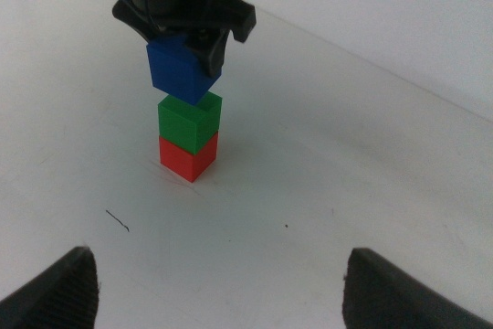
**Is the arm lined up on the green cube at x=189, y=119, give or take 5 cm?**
yep

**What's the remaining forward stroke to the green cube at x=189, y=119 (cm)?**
30.4

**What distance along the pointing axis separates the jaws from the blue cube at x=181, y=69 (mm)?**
264

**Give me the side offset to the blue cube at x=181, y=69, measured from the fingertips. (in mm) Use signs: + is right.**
-25

